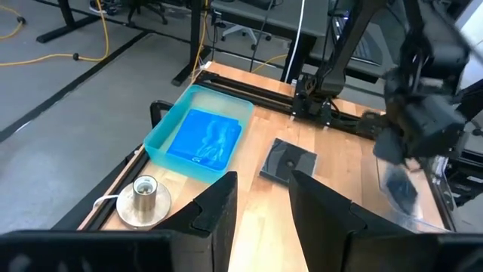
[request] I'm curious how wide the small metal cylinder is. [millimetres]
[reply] 36mm
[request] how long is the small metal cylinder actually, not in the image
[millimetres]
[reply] 66mm
